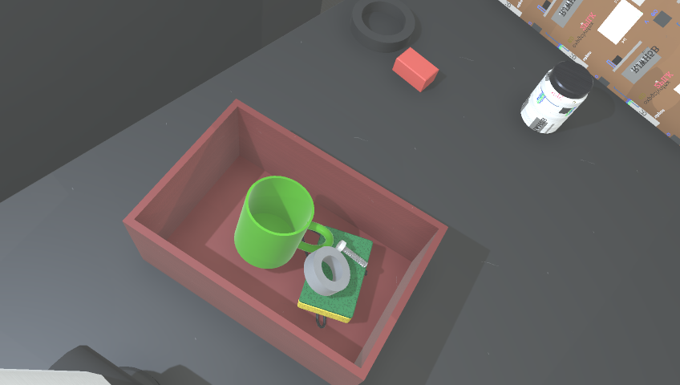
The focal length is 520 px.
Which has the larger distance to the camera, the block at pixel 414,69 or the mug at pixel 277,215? The block.
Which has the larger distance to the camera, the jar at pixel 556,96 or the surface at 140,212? The jar at pixel 556,96.
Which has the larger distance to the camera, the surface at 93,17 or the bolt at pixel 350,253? The surface at 93,17.
